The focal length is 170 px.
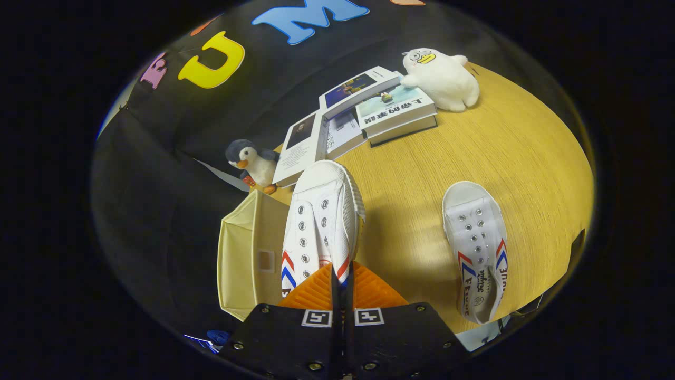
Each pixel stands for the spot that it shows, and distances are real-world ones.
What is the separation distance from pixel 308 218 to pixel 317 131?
38.3cm

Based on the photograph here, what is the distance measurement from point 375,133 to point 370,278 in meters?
0.335

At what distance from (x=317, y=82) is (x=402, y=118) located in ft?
1.616

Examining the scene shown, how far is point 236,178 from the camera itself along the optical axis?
1.073m

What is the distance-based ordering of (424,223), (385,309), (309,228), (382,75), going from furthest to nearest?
(382,75), (424,223), (309,228), (385,309)

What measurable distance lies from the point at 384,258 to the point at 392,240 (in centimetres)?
3.9

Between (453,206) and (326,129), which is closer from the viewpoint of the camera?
(453,206)

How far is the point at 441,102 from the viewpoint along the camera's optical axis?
0.281 m

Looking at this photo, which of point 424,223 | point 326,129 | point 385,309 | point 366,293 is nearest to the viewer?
point 385,309

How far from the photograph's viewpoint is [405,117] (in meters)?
0.302

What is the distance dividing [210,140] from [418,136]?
1022mm

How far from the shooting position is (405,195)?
30.6 centimetres

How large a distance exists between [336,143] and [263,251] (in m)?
0.349

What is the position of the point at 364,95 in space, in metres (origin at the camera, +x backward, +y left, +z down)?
(-0.371, -0.055, -0.298)

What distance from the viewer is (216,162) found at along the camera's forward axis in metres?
0.888

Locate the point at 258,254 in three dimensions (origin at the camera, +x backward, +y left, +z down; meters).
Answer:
(-0.220, 0.124, 0.097)

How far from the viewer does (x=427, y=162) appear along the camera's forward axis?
30.1 cm

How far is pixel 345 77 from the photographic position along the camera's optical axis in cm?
53.8

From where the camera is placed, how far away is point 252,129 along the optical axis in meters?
0.736

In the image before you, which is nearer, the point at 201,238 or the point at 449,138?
the point at 449,138

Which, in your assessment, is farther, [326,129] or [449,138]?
[326,129]

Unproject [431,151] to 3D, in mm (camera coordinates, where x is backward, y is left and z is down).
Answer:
(-303, -177, -103)

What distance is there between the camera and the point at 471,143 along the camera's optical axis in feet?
0.822
